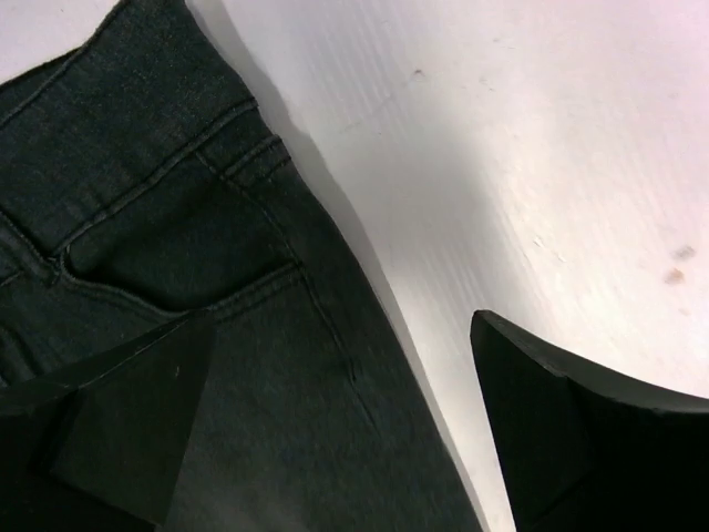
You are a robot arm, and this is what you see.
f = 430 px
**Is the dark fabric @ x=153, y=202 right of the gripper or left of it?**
Left

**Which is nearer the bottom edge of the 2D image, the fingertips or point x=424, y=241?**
The fingertips

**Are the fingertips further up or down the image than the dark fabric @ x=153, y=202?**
Down

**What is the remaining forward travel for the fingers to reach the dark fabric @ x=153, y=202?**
Approx. 5.5cm

